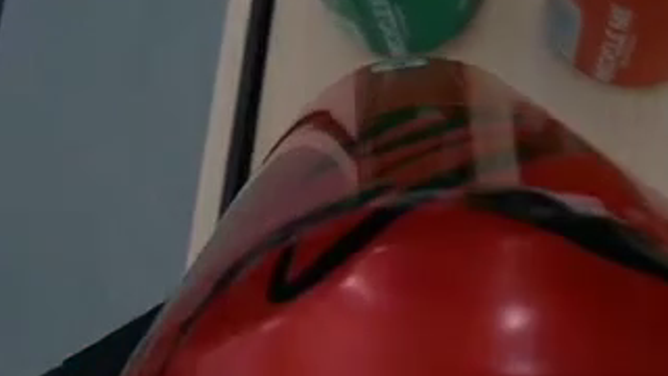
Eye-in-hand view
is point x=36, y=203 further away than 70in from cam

No

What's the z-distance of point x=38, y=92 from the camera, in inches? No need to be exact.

~56in

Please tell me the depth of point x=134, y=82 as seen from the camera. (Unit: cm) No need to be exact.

~137cm

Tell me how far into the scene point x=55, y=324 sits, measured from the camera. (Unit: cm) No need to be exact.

~129cm

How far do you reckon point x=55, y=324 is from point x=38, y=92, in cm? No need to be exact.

~48cm

